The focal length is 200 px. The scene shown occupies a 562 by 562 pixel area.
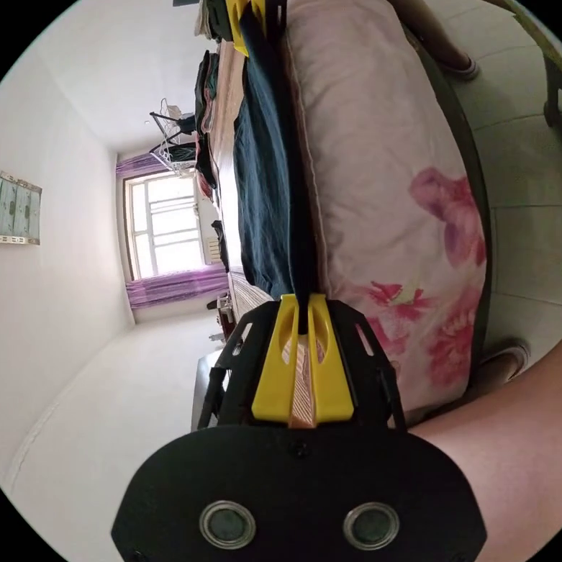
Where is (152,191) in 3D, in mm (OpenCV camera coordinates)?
(-3112, -2174, 4100)

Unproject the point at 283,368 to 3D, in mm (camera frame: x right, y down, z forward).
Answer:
(0, 35, 76)

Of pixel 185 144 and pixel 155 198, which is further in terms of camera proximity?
pixel 155 198

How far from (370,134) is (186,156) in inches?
156.28

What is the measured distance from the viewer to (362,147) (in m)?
0.158

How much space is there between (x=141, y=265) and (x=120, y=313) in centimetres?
121.0

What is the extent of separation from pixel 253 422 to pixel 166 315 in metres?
5.042

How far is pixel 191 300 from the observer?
4.377 m

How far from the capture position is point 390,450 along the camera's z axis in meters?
0.038

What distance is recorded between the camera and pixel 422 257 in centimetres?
16.3

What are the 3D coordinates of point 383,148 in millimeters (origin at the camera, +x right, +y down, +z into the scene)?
(93, -127, 153)

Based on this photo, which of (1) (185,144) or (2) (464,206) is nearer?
(2) (464,206)

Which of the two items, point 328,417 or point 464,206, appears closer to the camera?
point 328,417

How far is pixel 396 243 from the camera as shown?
6.57 inches

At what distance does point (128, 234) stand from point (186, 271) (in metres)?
1.792

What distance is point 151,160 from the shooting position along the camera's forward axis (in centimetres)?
369.0

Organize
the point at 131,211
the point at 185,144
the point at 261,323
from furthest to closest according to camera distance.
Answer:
the point at 131,211
the point at 185,144
the point at 261,323

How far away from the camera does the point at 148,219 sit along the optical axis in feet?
13.659

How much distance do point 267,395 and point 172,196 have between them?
17.504 feet

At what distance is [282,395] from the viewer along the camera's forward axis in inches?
2.59

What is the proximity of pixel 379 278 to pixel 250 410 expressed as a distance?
163 mm

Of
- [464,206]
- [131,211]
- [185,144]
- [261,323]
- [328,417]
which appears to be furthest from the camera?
[131,211]

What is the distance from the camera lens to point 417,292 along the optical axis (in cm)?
17.0
